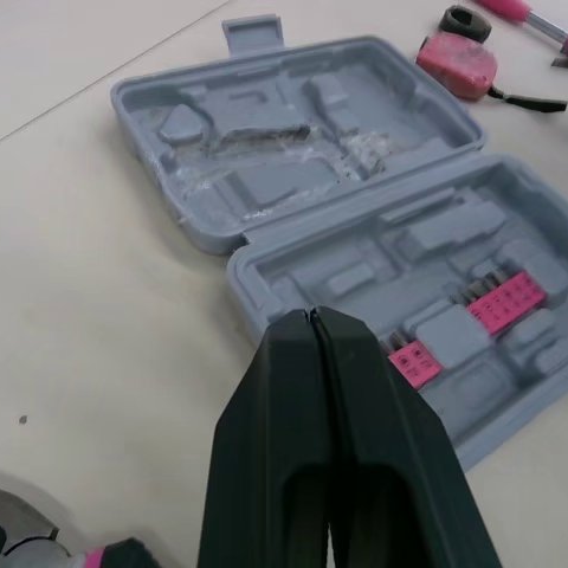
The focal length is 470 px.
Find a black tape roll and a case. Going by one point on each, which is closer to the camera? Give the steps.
Black tape roll: pixel (463, 23), depth: about 40.8 cm
Case: pixel (324, 160), depth: about 27.3 cm
Compare the depths: 27.3 < 40.8
Answer: case
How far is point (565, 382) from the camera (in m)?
0.20
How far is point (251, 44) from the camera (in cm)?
31.7
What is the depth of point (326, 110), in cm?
29.2
